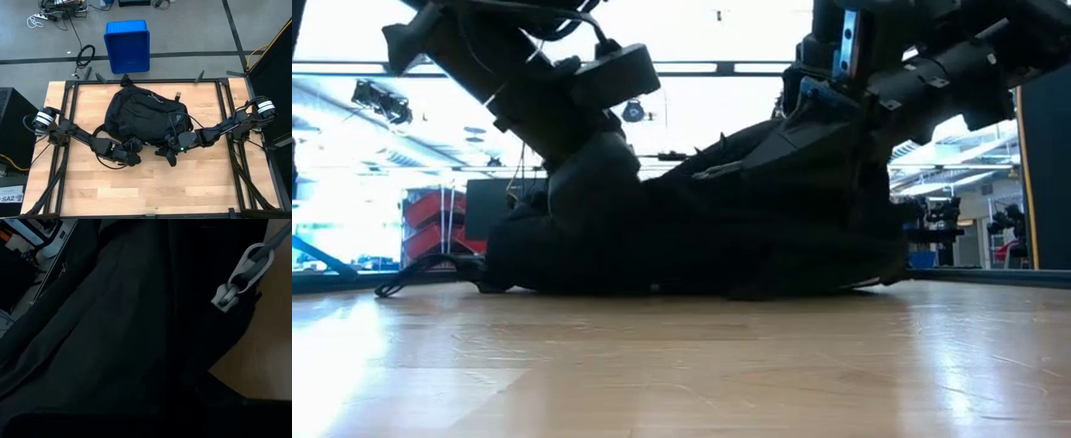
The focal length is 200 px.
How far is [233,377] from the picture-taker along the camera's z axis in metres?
0.164

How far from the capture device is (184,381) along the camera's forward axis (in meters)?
0.075

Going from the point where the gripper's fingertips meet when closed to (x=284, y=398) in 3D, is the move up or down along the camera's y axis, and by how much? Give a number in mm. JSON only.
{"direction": "down", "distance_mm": 30}

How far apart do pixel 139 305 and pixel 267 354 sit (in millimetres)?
110

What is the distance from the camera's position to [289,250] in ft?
0.605

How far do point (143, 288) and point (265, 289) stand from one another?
11.6 cm

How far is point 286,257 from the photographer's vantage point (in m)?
0.183

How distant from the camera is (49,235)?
3015 millimetres

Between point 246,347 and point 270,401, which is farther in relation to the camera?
point 246,347

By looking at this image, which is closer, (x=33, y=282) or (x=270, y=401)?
(x=270, y=401)

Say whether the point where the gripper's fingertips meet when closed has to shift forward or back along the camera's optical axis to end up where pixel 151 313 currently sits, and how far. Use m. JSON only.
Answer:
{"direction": "forward", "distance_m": 0.040}

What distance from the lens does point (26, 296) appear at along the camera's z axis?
3.049m

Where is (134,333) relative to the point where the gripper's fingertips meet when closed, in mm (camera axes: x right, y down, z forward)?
(-20, -17, 41)

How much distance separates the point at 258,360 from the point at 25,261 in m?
3.544

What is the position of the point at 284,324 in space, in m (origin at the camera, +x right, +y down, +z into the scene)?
(0.112, -0.003, 0.158)

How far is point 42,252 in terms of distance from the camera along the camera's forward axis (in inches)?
130.80

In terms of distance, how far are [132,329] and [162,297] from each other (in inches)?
1.31

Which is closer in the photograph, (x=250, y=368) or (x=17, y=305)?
(x=250, y=368)

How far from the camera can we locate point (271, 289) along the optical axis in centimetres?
17.7

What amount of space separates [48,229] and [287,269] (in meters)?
3.606

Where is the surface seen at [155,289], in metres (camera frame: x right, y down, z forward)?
(0.007, -0.030, 0.154)

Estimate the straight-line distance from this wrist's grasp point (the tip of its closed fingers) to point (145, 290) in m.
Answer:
0.070

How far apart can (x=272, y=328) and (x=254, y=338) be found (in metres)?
0.016

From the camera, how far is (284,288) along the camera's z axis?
0.563 feet

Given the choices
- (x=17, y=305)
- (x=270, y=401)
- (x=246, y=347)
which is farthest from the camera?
(x=17, y=305)

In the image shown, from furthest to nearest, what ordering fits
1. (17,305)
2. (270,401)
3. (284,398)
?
(17,305) > (284,398) > (270,401)

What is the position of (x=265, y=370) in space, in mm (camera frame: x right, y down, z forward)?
(94, 33, 152)
